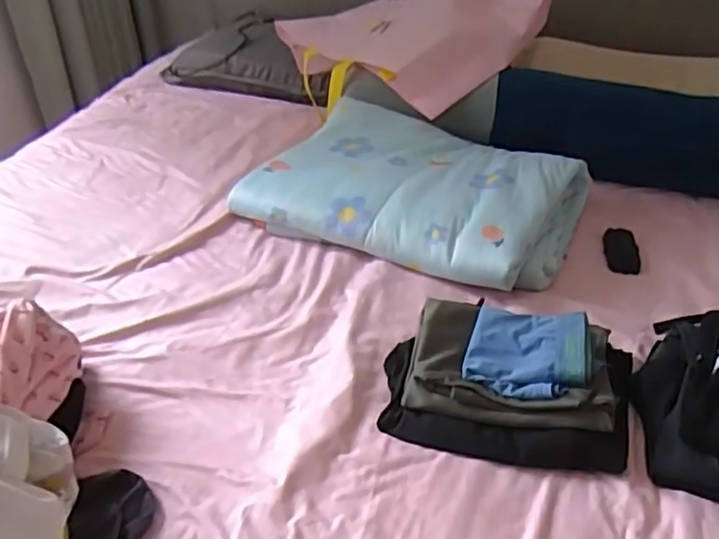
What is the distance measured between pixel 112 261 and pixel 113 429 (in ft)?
1.15

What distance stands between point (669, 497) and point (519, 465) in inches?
6.42

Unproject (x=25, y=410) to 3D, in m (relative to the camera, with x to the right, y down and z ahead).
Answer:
(-0.335, 0.143, 0.674)

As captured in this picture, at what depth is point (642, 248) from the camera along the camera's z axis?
1052 millimetres

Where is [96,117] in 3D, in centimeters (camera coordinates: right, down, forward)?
(-56.1, -32.4, 146.4)

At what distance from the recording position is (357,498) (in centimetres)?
64.2

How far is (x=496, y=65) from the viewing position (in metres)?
1.25

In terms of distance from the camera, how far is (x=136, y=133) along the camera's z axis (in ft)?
4.59

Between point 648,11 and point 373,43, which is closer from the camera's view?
point 373,43

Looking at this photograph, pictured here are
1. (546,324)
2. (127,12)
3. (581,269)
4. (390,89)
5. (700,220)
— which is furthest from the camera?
(127,12)

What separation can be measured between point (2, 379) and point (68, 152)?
78.1 centimetres

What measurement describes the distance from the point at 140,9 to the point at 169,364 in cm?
158.5

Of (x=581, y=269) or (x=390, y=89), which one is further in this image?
(x=390, y=89)

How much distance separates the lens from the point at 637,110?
1.17 meters

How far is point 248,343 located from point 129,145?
27.27 inches

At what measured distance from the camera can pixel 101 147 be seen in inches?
52.91

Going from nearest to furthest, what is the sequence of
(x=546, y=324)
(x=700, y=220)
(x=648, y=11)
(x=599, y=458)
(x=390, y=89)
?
(x=599, y=458)
(x=546, y=324)
(x=700, y=220)
(x=390, y=89)
(x=648, y=11)

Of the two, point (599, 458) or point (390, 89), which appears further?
point (390, 89)

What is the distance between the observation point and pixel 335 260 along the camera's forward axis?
3.315 ft

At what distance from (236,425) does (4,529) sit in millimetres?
257

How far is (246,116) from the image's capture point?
1.50 metres

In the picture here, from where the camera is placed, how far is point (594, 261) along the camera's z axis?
102.9 cm

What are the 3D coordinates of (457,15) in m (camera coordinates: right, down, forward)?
(0.195, -0.501, 1.294)
